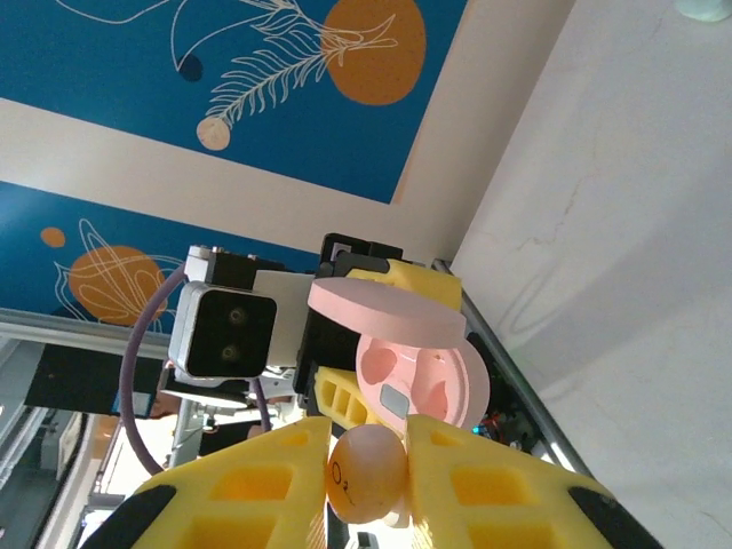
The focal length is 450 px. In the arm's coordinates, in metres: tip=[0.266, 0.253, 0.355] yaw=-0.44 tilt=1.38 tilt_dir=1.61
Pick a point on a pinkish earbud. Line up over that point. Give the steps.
Pinkish earbud: at (366, 475)
Where the gripper would land: right of the image
Offset right in the image ≈ 0.010 m, after correcting for the viewing angle (in raw pixels, the point is left of the landing spot)
Offset up in the image ≈ -0.009 m
Image right, in the arm's axes = (cos(yaw), sin(yaw)) = (cos(-0.44), sin(-0.44)) = (0.905, -0.426)
Image up, in the arm's axes = (-sin(yaw), cos(yaw)) = (0.426, 0.905)
Move = offset right * image right + offset up * image up = 0.010 * (0.905, -0.426) + (-0.009) * (0.426, 0.905) = (0.005, -0.012) m
New position = tip + move = (0.266, 0.253) + (0.005, -0.012) = (0.271, 0.241) m
Length of the move = sqrt(0.005^2 + (-0.012)^2) = 0.013 m
Already lined up (within 0.02 m)? 0.013 < 0.02, so yes
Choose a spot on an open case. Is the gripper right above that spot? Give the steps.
Open case: at (416, 382)
Where the gripper would land: right of the image
Offset right in the image ≈ -0.039 m
Offset up in the image ≈ 0.030 m
Image right, in the arm's axes = (cos(yaw), sin(yaw)) = (cos(-0.44), sin(-0.44)) = (0.905, -0.426)
Image up, in the arm's axes = (-sin(yaw), cos(yaw)) = (0.426, 0.905)
Move = offset right * image right + offset up * image up = -0.039 * (0.905, -0.426) + 0.030 * (0.426, 0.905) = (-0.023, 0.044) m
New position = tip + move = (0.266, 0.253) + (-0.023, 0.044) = (0.243, 0.297) m
Length of the move = sqrt((-0.023)^2 + 0.044^2) = 0.050 m
Lined up (within 0.02 m)? 0.050 >= 0.02, so no
